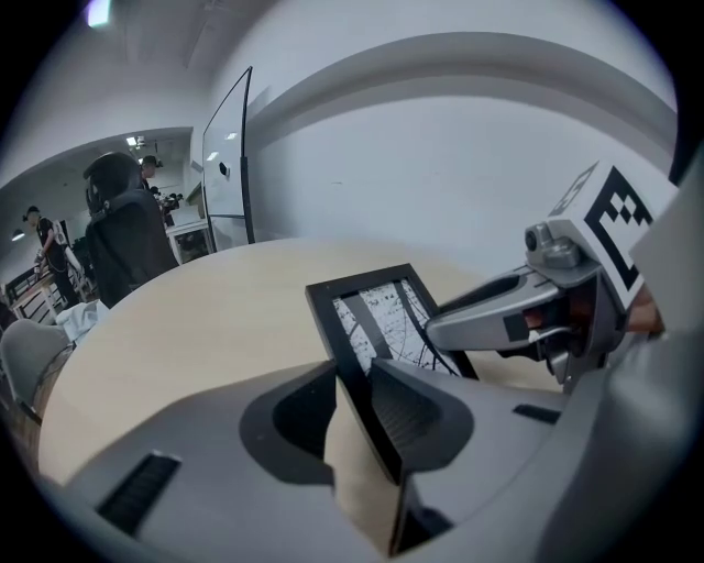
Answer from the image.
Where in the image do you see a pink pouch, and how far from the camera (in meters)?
I'd need a view that shows the pink pouch, and this one doesn't.
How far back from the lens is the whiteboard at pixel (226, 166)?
From the lens, the whiteboard at pixel (226, 166) is about 0.813 metres away.
